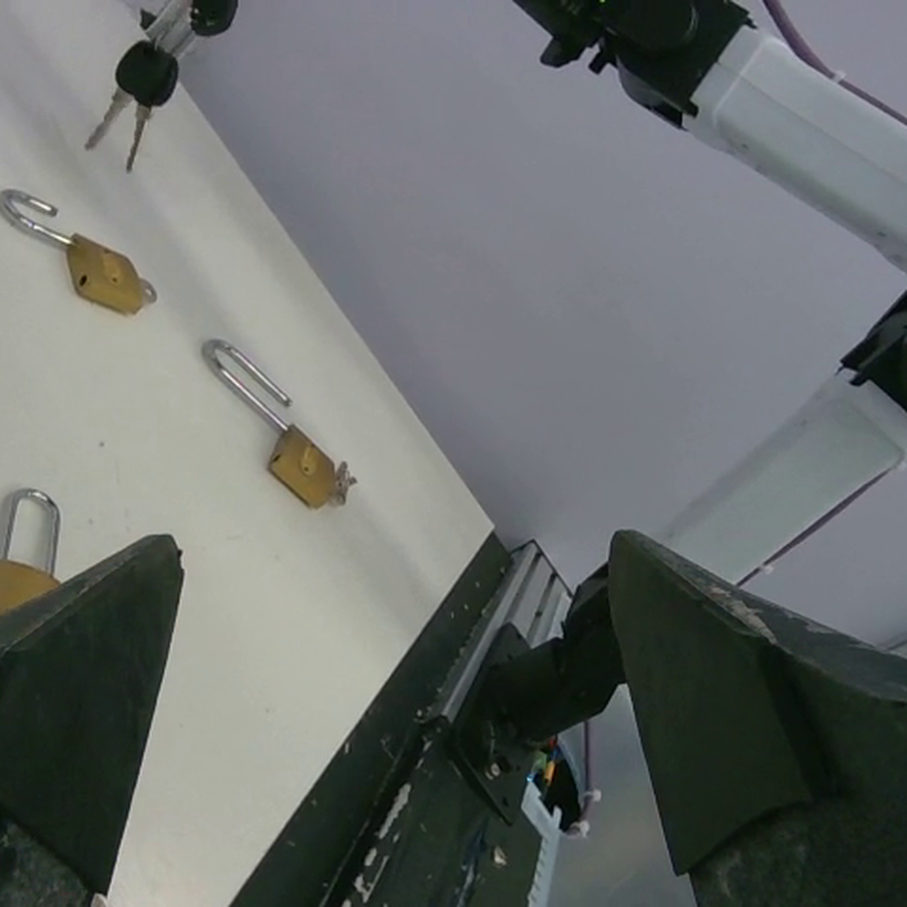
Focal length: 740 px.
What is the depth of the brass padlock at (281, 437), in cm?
53.2
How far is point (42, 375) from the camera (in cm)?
38.6
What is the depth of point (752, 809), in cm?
8.8
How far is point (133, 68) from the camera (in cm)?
36.6
